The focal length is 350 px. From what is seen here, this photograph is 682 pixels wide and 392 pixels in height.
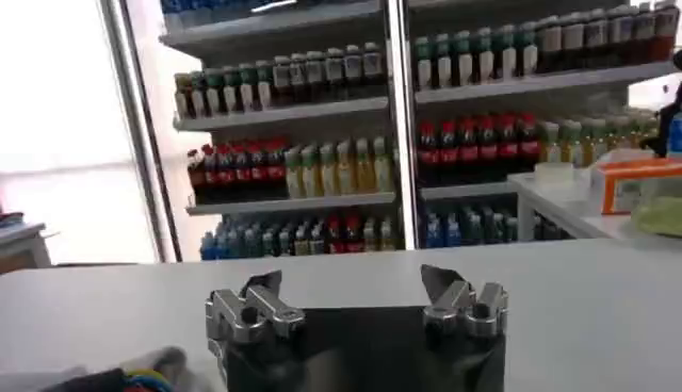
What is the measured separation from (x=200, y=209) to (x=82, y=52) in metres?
1.473

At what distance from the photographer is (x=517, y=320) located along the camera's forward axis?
404 mm

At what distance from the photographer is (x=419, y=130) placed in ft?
4.388

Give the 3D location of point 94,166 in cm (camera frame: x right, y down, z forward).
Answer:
(-163.5, -23.4, 227.8)

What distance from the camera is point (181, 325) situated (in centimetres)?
46.9

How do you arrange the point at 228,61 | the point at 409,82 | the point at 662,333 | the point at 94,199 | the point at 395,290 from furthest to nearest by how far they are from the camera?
the point at 94,199 → the point at 228,61 → the point at 409,82 → the point at 395,290 → the point at 662,333

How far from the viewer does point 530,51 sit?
122.5 centimetres

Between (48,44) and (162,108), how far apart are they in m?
0.802

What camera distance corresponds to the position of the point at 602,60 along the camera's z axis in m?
1.230

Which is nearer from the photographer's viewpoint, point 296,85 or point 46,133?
point 296,85

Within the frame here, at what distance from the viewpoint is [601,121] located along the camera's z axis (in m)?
1.227

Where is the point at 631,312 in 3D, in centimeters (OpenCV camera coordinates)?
(32.4, 12.4, 39.5)

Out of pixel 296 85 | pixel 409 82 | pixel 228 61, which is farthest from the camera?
pixel 228 61

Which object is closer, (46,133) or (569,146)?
(569,146)

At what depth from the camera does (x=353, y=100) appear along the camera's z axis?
1324 millimetres

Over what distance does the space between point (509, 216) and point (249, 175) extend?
1036 mm

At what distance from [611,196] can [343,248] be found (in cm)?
93.3

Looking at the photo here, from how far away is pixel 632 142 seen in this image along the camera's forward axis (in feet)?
3.933

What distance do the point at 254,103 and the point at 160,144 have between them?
3.499 ft

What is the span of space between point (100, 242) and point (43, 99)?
38.37 inches

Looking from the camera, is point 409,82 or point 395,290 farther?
point 409,82

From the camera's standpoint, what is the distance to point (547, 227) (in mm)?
1326

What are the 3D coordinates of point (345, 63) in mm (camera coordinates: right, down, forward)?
(3, -528, 1337)
